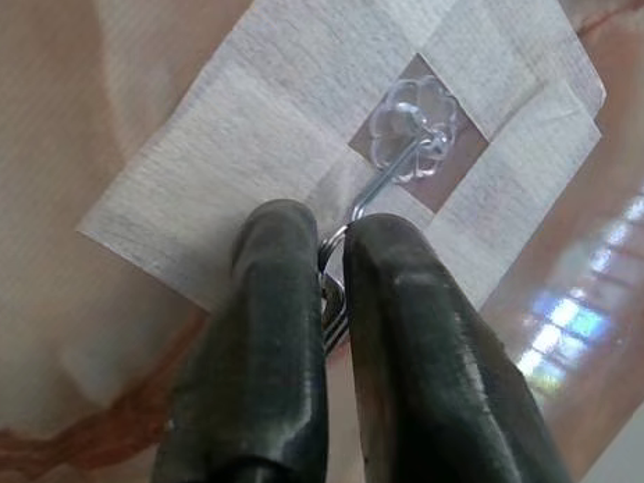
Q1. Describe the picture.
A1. Two dark gripper fingers close around a looped silver metal piece, with a clear flower-shaped piece beyond it, over pale tape strips on a shiny brown surface.

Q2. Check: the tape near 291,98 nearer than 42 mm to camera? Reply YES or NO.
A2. NO

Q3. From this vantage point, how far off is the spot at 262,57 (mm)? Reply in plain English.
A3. The spot at 262,57 sits about 97 mm away.

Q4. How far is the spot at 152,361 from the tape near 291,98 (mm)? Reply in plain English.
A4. Roughly 60 mm in a straight line.

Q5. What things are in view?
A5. Gripper fingers, metal loops, clear flower-shaped piece, tape strips, brown surface

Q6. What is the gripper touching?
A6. The gripper's fingers are around a silver metal ring or coil of wire.

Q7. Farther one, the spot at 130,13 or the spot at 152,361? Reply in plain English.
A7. Looks like the spot at 152,361.

